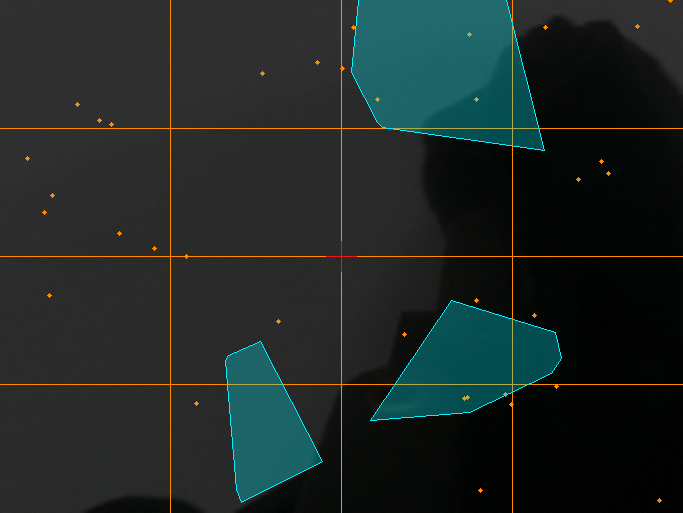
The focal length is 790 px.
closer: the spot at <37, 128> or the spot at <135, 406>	spot at <135, 406>
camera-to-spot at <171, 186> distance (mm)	224
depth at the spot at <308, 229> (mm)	223
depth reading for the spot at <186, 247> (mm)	216
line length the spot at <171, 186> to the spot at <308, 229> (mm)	38
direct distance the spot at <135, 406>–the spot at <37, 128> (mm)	83
